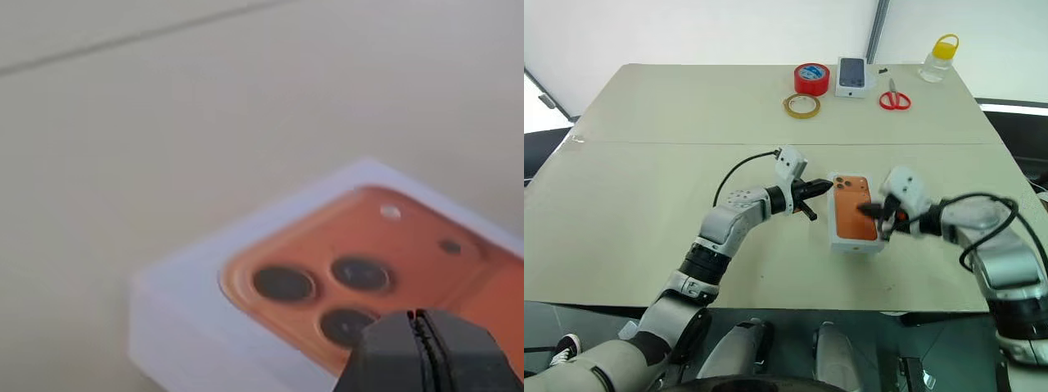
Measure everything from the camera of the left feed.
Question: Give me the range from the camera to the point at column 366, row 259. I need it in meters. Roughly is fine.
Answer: 0.17 meters

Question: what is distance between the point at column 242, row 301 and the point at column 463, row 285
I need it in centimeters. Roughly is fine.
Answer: 6 centimeters

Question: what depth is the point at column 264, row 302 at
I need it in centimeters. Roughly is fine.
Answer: 15 centimeters

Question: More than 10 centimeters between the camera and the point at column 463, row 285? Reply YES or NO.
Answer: YES

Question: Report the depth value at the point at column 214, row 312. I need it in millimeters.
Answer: 144 millimeters

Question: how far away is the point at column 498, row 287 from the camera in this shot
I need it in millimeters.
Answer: 166 millimeters

